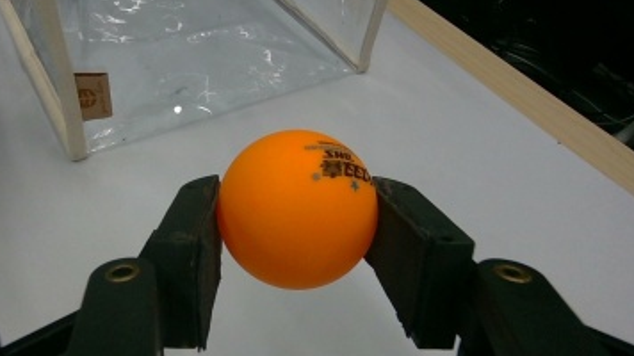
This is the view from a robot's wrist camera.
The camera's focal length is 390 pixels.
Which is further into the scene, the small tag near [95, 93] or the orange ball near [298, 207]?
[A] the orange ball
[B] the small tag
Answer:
[B]
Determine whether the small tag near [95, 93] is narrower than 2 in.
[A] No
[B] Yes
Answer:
[B]
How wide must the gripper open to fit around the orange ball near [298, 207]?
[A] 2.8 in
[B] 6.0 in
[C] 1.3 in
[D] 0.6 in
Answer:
[C]
